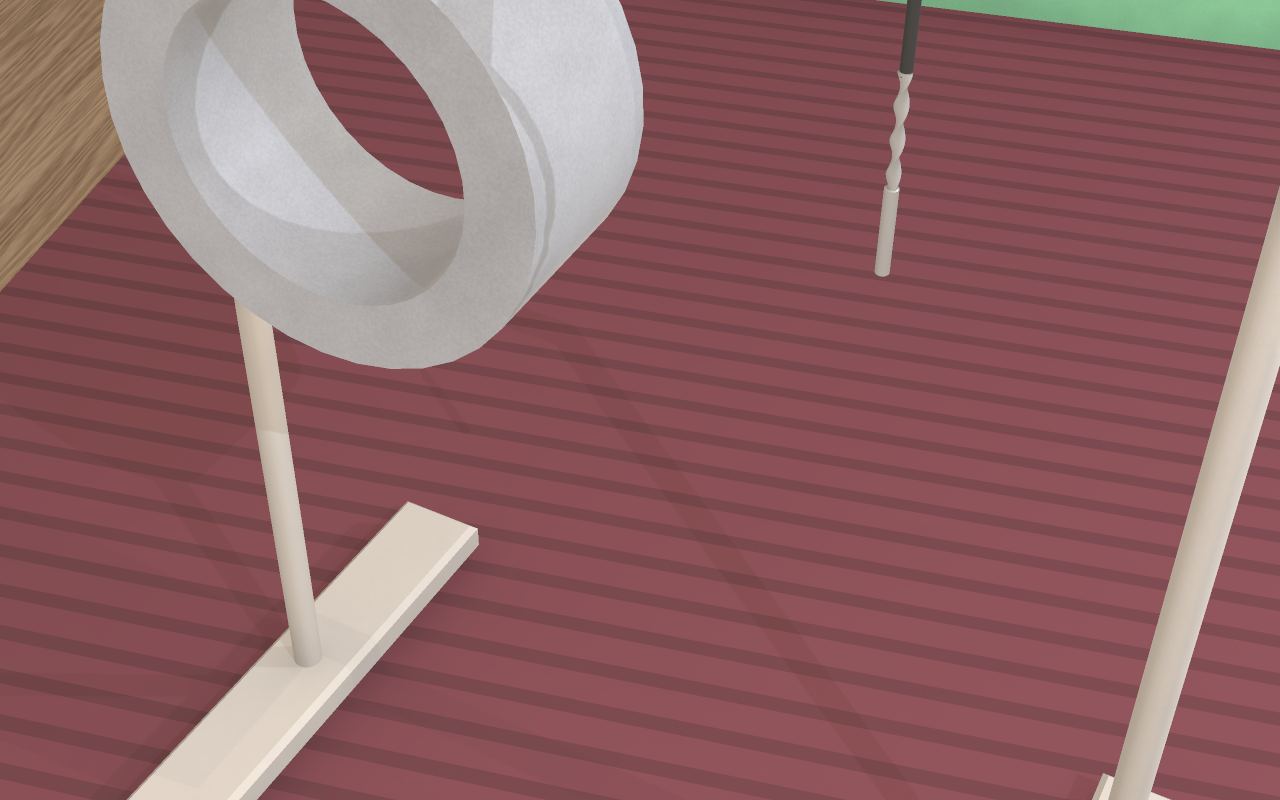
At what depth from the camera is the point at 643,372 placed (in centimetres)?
72.5

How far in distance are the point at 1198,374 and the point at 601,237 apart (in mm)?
263

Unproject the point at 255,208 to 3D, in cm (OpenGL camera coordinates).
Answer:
(-8.8, 4.4, -41.0)

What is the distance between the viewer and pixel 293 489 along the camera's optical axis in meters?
0.54

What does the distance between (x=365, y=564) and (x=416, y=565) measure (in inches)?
0.70

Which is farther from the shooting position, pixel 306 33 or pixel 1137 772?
pixel 306 33

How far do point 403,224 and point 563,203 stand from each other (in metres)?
0.07

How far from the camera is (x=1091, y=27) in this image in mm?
958

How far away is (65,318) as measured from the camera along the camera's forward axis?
0.75m

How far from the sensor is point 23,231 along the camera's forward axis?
6.785 feet

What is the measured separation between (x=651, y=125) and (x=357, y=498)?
292 mm

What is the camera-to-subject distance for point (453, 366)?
72.7cm

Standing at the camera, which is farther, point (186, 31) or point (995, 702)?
point (995, 702)

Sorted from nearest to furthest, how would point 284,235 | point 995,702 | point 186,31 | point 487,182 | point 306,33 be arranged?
point 487,182 < point 186,31 < point 284,235 < point 995,702 < point 306,33

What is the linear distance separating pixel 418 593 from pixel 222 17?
0.26 meters

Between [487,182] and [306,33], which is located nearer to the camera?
[487,182]

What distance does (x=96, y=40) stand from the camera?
242.3 centimetres

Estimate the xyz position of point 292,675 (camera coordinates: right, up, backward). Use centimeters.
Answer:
(-11.3, -8.9, -57.9)

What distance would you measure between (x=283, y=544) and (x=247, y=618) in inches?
3.26

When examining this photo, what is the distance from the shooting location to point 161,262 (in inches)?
30.78

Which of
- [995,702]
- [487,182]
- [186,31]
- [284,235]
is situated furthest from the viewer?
[995,702]

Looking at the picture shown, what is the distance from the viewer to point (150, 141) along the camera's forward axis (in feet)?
1.30

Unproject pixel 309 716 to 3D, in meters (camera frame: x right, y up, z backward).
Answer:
(-0.105, -0.101, -0.568)
